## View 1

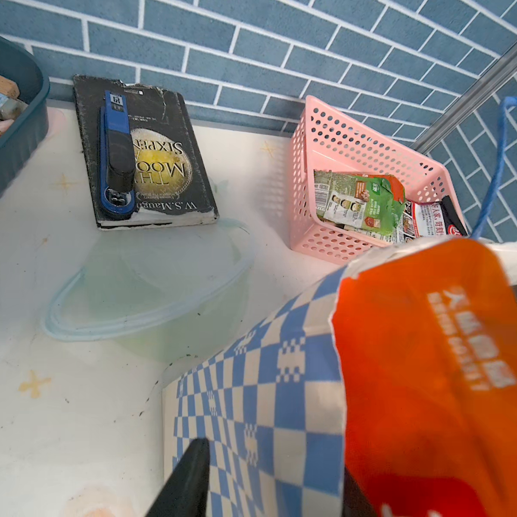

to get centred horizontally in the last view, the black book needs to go right.
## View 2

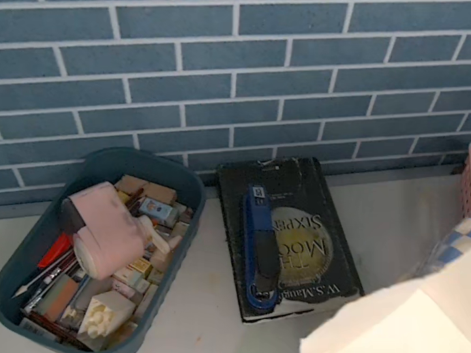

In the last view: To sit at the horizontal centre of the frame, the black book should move left.
